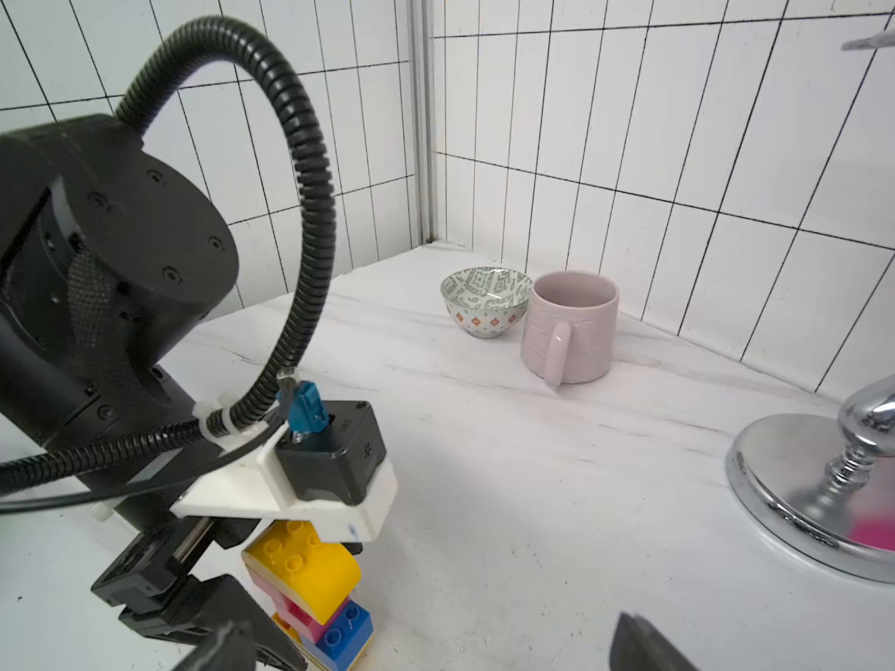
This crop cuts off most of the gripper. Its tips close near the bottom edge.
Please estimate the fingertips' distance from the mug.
0.393 m.
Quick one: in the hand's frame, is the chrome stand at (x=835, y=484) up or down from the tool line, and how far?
0.123 m down.
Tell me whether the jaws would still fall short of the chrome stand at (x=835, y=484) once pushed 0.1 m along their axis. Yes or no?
Yes.
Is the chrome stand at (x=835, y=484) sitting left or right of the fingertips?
Right.
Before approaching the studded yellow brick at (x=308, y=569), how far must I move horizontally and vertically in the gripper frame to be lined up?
0.065 m to the left, 0.093 m down.
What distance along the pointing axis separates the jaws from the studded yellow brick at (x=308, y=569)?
0.108 m.
